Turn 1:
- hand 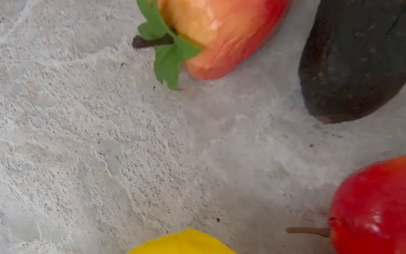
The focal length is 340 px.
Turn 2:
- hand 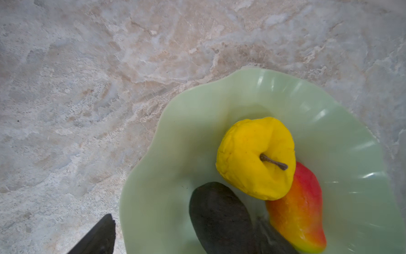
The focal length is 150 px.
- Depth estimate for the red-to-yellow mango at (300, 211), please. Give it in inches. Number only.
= 5.6
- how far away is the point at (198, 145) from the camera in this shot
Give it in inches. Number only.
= 6.2
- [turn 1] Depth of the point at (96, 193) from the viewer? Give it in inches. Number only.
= 6.4
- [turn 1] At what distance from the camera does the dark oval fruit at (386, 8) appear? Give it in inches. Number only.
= 6.0
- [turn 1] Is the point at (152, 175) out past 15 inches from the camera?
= No
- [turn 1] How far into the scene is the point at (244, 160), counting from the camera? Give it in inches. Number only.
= 6.7
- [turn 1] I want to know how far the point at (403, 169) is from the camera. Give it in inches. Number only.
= 5.6
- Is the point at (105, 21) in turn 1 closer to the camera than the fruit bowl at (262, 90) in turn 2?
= No
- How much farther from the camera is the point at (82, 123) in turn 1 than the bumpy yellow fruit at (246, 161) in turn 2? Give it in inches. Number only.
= 1.8
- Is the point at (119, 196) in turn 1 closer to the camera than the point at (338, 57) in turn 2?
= Yes
